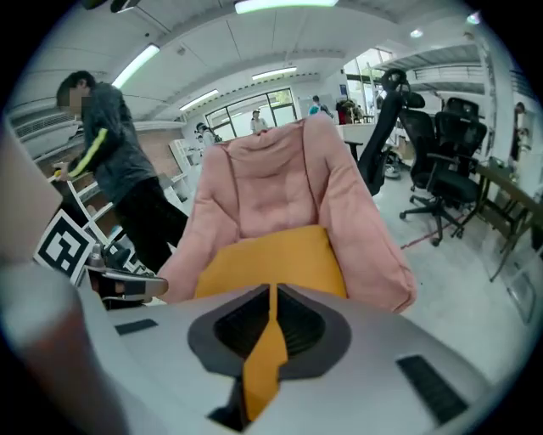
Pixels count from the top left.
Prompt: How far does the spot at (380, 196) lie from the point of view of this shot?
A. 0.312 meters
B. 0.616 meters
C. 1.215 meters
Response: C. 1.215 meters

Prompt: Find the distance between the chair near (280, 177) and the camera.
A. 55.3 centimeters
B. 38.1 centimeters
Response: A. 55.3 centimeters

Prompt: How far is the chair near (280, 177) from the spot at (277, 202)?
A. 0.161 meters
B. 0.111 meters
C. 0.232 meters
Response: B. 0.111 meters

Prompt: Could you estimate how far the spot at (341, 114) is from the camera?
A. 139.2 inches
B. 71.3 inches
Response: A. 139.2 inches

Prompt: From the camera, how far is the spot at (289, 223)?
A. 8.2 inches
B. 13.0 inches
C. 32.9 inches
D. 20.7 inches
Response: D. 20.7 inches

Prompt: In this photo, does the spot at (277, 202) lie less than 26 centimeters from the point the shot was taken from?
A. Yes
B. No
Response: B. No

